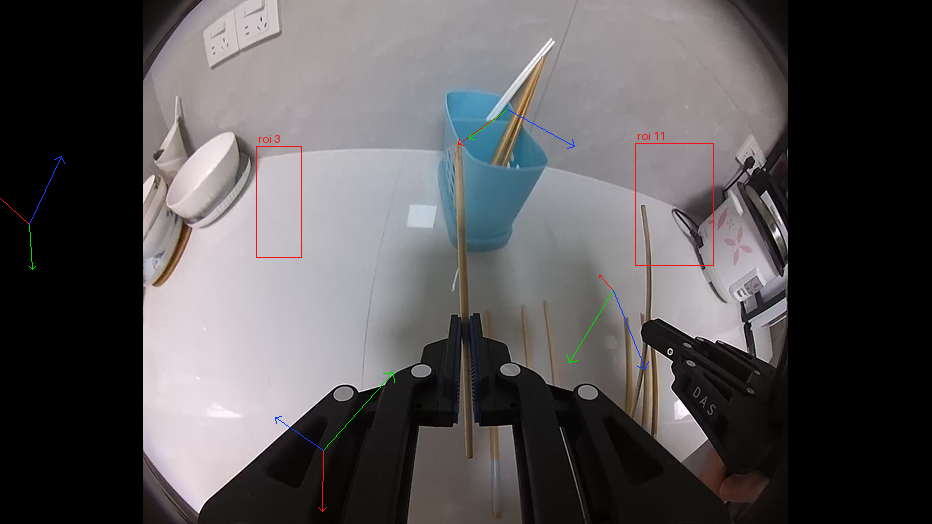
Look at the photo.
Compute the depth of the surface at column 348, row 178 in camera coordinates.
About 33.6 cm.
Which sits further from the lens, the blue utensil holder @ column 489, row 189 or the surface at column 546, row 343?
That's the surface at column 546, row 343.
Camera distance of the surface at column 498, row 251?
Estimated at 31.1 cm.
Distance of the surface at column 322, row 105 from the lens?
It's about 28.0 cm away.
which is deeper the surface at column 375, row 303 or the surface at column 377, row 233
The surface at column 377, row 233 is further away.
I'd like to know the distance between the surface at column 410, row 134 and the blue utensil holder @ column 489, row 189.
Somewhere around 22.5 cm.
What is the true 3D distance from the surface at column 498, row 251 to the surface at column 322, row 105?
approx 35.0 cm
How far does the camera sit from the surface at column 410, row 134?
I'd estimate 35.2 cm.
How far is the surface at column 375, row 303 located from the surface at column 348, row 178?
20.8 cm or so.
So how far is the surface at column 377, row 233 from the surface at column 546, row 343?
approx 24.4 cm
